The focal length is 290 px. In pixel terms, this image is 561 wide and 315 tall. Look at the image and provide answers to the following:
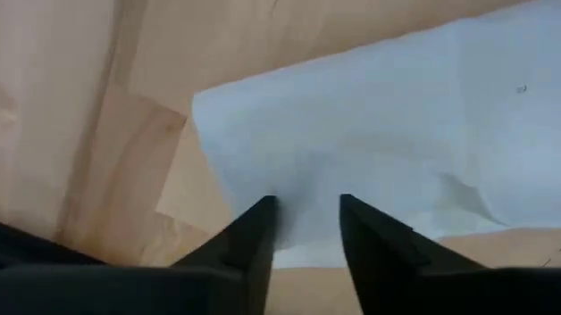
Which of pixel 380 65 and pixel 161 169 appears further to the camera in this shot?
pixel 161 169

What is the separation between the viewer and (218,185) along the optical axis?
16.8 cm

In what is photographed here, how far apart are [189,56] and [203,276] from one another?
0.424ft

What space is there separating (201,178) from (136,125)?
0.045 m

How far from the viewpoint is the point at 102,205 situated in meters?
0.178

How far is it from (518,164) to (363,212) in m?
0.112

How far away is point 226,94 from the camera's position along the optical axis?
0.455 feet

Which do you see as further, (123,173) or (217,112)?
(123,173)

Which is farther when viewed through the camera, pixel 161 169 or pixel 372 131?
pixel 161 169

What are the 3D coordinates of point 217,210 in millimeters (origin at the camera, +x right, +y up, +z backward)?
(-38, -32, -175)

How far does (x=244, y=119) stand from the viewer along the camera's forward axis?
141 millimetres

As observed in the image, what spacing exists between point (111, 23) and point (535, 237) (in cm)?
26.2

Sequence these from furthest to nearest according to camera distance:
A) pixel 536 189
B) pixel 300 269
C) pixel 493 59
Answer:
1. pixel 300 269
2. pixel 536 189
3. pixel 493 59

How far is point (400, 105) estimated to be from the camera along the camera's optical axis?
134 millimetres

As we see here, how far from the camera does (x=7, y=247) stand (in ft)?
0.601

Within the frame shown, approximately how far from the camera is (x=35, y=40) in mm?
144

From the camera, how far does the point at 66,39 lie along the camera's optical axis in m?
0.143

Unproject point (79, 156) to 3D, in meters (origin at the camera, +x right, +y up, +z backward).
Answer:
(-0.117, 0.000, -0.166)

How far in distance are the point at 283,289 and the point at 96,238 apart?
12.9 cm

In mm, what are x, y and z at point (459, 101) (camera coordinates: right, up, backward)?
(83, 26, -133)

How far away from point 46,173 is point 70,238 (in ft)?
0.156

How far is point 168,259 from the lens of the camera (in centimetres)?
19.1

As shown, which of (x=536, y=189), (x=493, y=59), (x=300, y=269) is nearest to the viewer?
(x=493, y=59)
